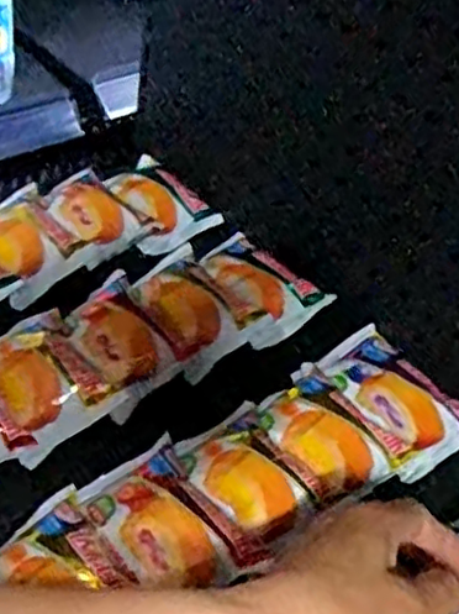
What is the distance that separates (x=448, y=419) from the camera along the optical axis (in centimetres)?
54.0

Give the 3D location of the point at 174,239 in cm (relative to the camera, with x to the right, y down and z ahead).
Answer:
(-4.8, -5.7, 67.2)

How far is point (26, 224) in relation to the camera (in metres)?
0.60

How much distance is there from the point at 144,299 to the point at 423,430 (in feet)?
0.69

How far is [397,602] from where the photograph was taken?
346 millimetres

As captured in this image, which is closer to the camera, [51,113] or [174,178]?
[174,178]

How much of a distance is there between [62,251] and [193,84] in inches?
7.89

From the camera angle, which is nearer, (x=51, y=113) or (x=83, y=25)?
(x=51, y=113)

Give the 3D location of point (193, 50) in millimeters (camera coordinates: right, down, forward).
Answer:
(-32, -218, 679)

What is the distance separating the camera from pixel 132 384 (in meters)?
0.52

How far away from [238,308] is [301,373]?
0.07 meters

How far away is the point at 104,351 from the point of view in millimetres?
526

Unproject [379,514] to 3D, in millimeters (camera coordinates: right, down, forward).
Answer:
(71, 100, 382)

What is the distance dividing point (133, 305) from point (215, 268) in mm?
95

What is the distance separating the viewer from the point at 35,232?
59.7 centimetres

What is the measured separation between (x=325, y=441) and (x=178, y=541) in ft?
0.40

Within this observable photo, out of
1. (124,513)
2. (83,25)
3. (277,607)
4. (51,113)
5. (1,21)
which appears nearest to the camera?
(277,607)

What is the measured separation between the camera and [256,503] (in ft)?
1.50

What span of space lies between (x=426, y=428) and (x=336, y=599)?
8.33 inches

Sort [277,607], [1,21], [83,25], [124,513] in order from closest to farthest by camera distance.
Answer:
[277,607] < [124,513] < [1,21] < [83,25]

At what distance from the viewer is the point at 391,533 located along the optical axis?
381 mm

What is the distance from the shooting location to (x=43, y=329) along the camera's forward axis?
536mm
